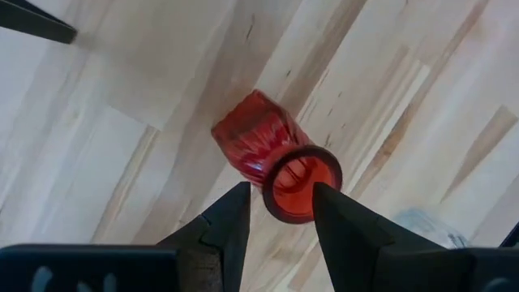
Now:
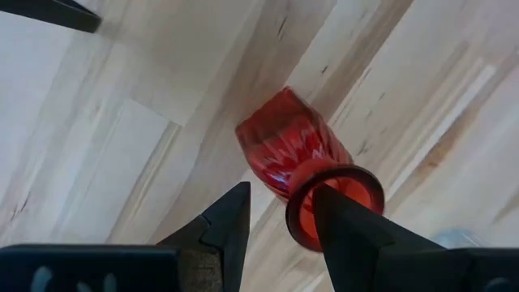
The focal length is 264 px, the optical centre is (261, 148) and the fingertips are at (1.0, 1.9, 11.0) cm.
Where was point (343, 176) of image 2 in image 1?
[307, 156]
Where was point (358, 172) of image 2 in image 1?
[320, 152]
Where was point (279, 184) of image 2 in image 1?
[254, 171]
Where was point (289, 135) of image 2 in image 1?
[262, 129]
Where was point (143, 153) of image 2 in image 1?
[123, 159]
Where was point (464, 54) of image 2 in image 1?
[405, 57]
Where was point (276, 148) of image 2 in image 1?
[250, 140]
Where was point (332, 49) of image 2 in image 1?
[294, 55]
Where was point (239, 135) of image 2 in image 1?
[215, 134]
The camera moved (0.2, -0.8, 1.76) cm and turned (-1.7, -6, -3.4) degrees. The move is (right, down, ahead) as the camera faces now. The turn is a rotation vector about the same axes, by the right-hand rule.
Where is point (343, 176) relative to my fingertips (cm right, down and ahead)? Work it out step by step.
Same point in image 1: (307, 156)
Lens distortion: small
With the camera's turn undone = (307, 156) rotated by (1.7, 6, 3.4) degrees = (336, 152)
Disparity in y = 152 - 176 = -24 px
Pixels from centre = 152 - 148 = 4 px
Depth = (focal length × move down - pixels from centre × move ahead) / disparity = (264 × (-0.8) - 4 × 1.76) / (-24) = (-211.2 - 7.04) / (-24) = -218.24 / (-24) = 9.1 cm
Right of the camera = (x - centre x) × depth / focal length = (343 - 261) × 9.1 / 264 = 2.8 cm
Down from the camera = (y - centre y) × depth / focal length = (176 - 148) × 9.1 / 264 = 1.0 cm
From the fingertips = (right, down, depth) - fingertips = (2.8, 1.0, 9.1) - (1.0, 1.9, 11.0) = (1.8, -0.9, -1.9) cm
If I closed now, would that point be between the fingertips? maybe
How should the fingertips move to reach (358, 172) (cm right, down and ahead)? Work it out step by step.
Same point in image 1: (320, 152)
Lens distortion: small
With the camera's turn undone = (320, 152) rotated by (1.7, 6, 3.4) degrees = (350, 149)
Disparity in y = 149 - 172 = -23 px
Pixels from centre = 149 - 148 = 1 px
Depth = (focal length × move down - pixels from centre × move ahead) / disparity = (264 × (-0.8) - 1 × 1.76) / (-23) = (-211.2 - 1.76) / (-23) = -212.96 / (-23) = 9.3 cm
Right of the camera = (x - centre x) × depth / focal length = (358 - 261) × 9.3 / 264 = 3.4 cm
Down from the camera = (y - centre y) × depth / focal length = (172 - 148) × 9.3 / 264 = 0.8 cm
From the fingertips = (right, down, depth) - fingertips = (3.4, 0.8, 9.3) - (1.0, 1.9, 11.0) = (2.4, -1.1, -1.7) cm
If I closed now, would that point be between the fingertips? maybe
